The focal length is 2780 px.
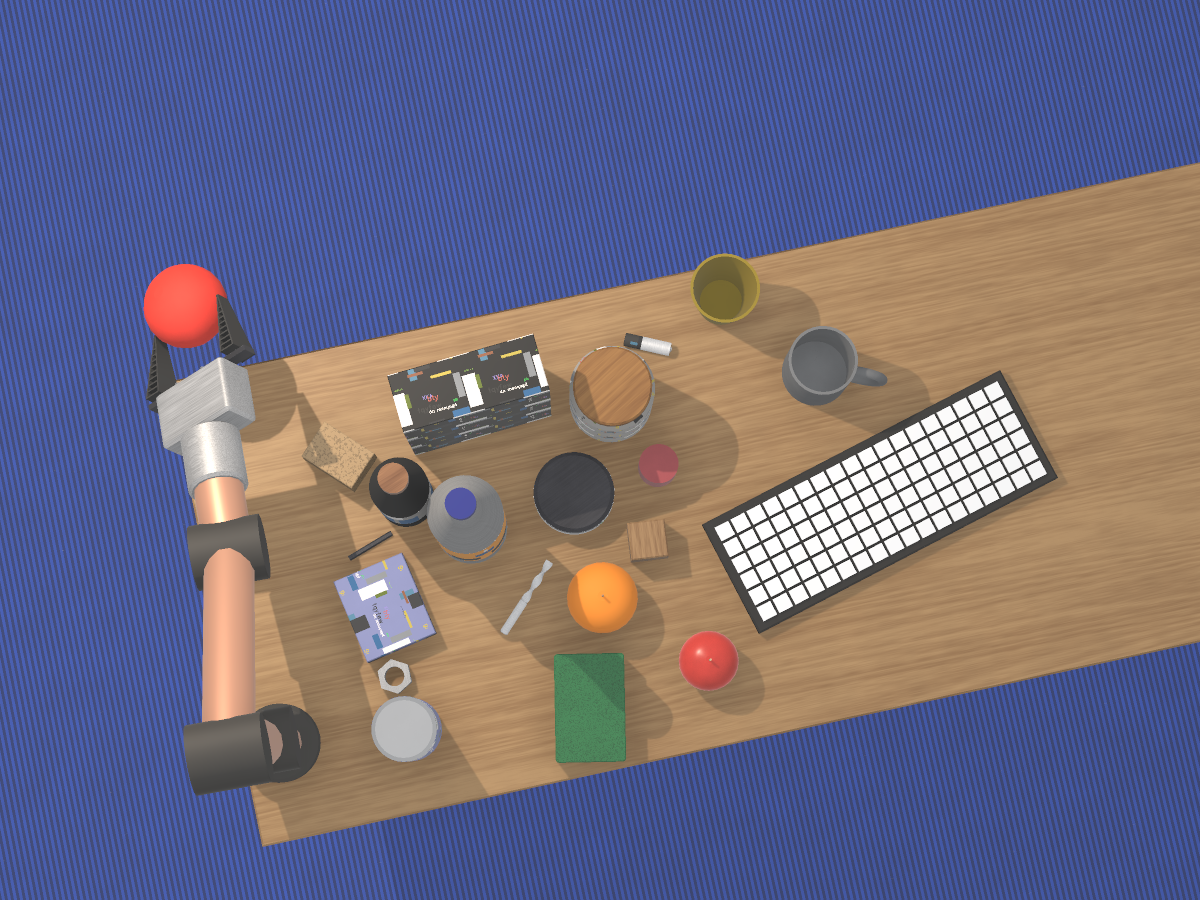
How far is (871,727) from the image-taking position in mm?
3840

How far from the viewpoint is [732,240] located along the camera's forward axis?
391.0 cm

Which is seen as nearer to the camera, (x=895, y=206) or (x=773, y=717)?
(x=773, y=717)

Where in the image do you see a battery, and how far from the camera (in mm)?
(647, 344), 2949 mm

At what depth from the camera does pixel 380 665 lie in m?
2.924

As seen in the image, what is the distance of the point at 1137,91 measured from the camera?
12.923ft

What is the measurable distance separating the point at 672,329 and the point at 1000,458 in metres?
0.374

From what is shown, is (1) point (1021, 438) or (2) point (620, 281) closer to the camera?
(1) point (1021, 438)

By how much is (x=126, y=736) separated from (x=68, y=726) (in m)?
0.081

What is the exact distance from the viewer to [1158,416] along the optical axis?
2961mm

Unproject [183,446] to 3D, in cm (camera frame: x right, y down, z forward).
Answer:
(-40.2, -0.3, 268.2)

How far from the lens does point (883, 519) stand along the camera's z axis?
9.620ft

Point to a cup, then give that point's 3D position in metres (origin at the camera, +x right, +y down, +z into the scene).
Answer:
[725,288], at (0.134, -0.173, 2.967)

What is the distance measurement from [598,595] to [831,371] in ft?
1.159

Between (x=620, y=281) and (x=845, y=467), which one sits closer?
(x=845, y=467)

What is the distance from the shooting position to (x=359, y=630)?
114.17 inches

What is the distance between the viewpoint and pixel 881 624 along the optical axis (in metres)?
2.935

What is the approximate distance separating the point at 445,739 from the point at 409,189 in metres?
1.206

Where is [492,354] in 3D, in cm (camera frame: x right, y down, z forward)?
(-10.6, -9.4, 274.3)
